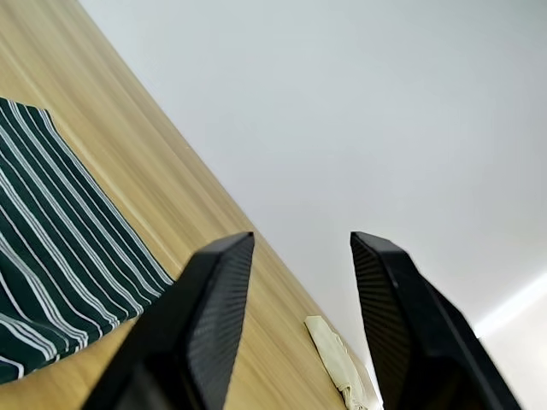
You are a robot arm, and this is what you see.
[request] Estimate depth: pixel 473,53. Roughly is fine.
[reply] 620 mm
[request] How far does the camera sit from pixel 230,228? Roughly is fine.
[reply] 561 mm
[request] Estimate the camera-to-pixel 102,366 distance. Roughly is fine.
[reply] 190 mm
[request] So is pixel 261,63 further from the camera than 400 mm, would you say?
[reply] Yes
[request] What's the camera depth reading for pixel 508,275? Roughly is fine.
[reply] 709 mm
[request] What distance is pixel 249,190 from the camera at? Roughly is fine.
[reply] 693 mm
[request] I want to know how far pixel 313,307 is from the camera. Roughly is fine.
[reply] 704 mm
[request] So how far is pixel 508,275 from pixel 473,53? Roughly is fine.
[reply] 586 mm
